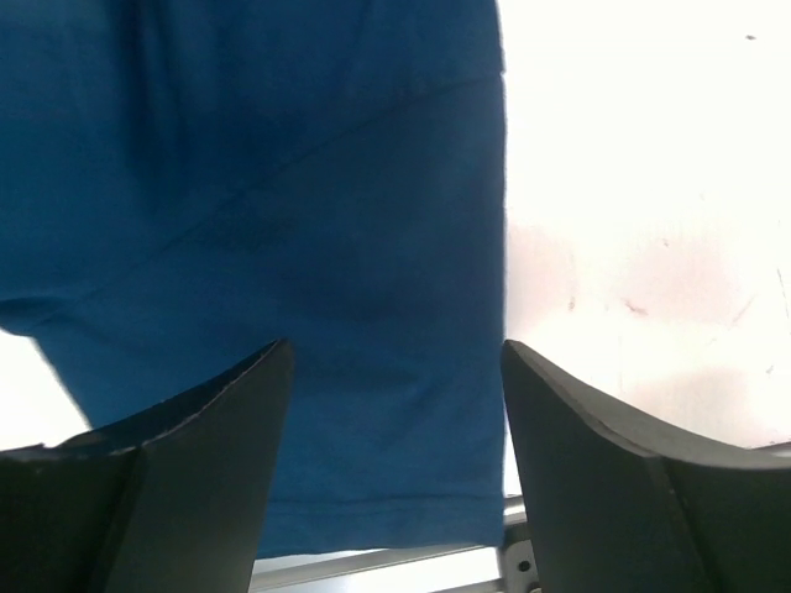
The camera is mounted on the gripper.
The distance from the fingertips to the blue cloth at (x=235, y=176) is 92 millimetres.
